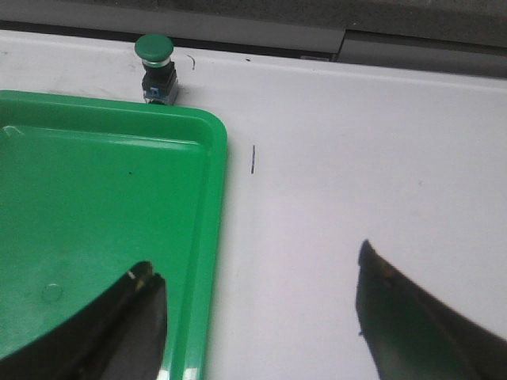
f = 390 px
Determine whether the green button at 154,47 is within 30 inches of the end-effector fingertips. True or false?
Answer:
true
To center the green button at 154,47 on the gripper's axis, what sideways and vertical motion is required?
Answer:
4.0 inches left; 2.3 inches up
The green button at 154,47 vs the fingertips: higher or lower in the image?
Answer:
higher
